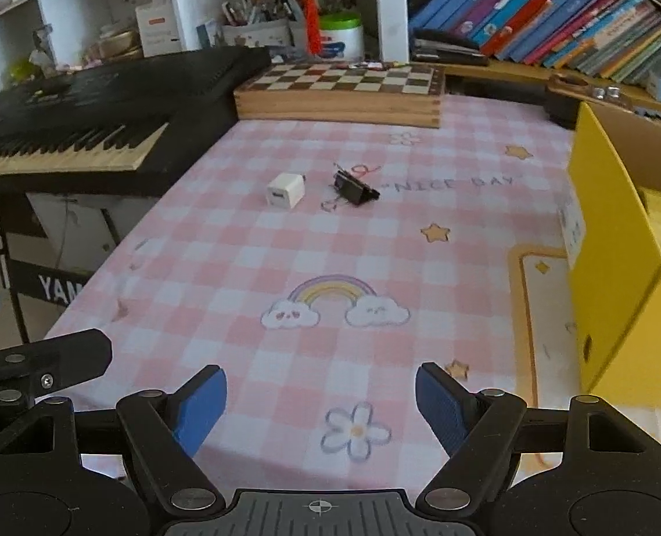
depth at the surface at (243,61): 64.8cm
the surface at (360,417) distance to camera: 24.7cm
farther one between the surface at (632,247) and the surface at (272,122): the surface at (272,122)
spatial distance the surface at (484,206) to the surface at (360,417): 24.5cm
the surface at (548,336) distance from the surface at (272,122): 45.4cm
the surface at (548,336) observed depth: 27.7cm
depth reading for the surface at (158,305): 32.8cm
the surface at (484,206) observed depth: 39.4cm
